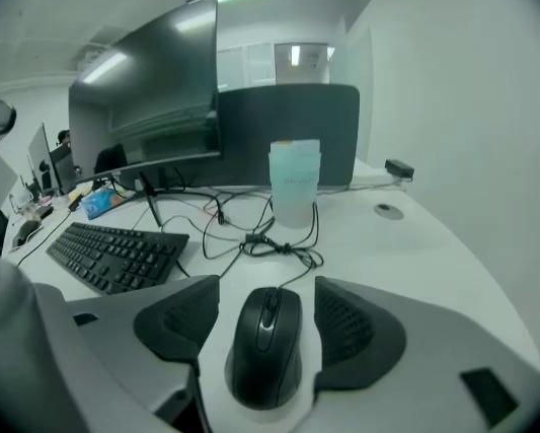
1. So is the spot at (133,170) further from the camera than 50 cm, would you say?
no
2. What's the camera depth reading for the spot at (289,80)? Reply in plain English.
The distance between the camera and the spot at (289,80) comes out to 226.9 cm.
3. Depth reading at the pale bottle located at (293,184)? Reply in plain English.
The range from the camera to the pale bottle located at (293,184) is 21.8 cm.
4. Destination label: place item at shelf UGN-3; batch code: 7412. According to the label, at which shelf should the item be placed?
The item should be placed at shelf UGN-3.
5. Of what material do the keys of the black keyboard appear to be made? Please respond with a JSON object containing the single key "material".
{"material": "plastic"}
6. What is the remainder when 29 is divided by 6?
The remainder is 5.
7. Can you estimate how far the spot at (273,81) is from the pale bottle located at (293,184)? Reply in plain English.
The segment joining the pale bottle located at (293,184) and the spot at (273,81) has a length of 304.5 cm.
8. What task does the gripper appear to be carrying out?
Grasping a computer mouse
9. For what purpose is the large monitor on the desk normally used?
It is normally used to display images and text from a computer.
